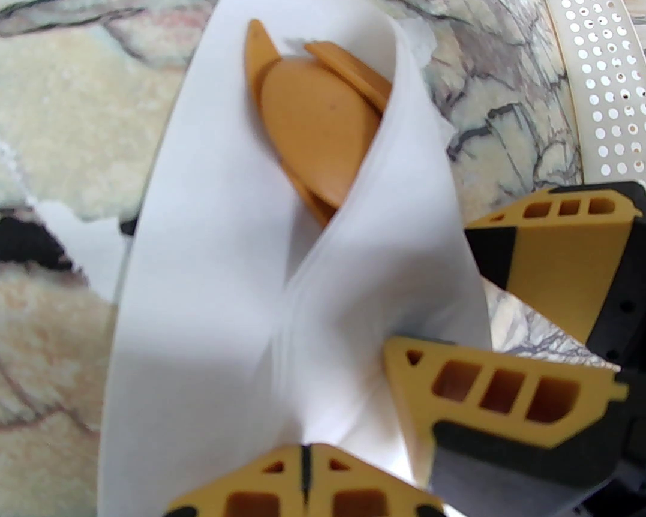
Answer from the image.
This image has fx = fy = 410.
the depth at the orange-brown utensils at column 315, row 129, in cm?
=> I'd say 8.0 centimetres.
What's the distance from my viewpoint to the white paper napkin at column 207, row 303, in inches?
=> Somewhere near 3.2 inches.
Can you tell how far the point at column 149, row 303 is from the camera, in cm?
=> Roughly 7.3 centimetres.
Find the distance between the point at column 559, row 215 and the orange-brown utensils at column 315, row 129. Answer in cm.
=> The distance is about 8.2 centimetres.
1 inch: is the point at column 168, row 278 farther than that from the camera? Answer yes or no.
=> Yes.
